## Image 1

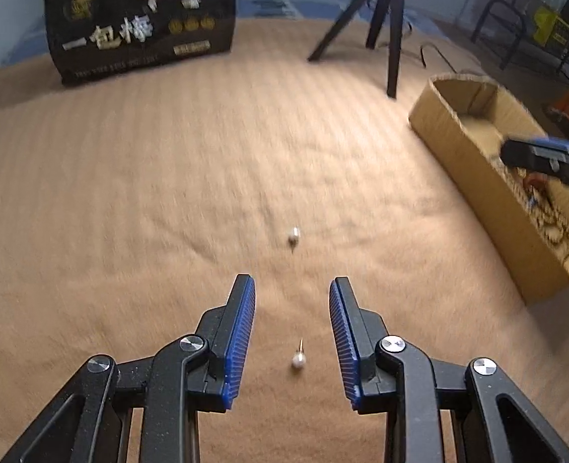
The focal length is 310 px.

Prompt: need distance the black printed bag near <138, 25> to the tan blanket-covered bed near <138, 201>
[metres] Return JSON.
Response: {"answer_m": 0.219}

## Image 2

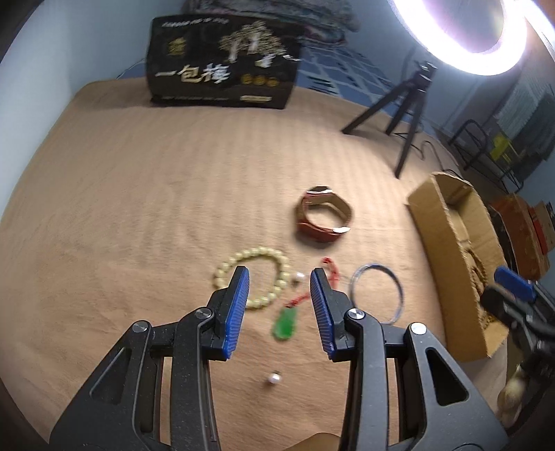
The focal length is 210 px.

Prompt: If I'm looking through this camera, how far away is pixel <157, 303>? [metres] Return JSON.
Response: {"answer_m": 0.146}

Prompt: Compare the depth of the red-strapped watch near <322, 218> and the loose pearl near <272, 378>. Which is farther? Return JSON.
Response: {"answer": "red-strapped watch"}

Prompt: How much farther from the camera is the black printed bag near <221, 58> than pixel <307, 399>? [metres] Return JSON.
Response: {"answer_m": 0.108}

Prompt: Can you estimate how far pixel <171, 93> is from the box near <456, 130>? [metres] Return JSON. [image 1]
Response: {"answer_m": 0.299}

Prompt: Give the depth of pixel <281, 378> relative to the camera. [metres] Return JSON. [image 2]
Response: {"answer_m": 0.137}

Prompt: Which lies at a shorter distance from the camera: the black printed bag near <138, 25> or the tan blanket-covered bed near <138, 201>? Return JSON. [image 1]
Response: {"answer": "tan blanket-covered bed"}

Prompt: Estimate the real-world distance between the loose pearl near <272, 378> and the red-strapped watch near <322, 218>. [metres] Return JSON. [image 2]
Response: {"answer_m": 0.165}

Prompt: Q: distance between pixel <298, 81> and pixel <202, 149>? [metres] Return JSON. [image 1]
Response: {"answer_m": 0.158}

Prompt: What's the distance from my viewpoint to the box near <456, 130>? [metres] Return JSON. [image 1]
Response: {"answer_m": 0.254}

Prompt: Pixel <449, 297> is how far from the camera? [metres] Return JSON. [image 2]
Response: {"answer_m": 0.184}

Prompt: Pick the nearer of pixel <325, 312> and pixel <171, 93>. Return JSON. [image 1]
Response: {"answer": "pixel <325, 312>"}

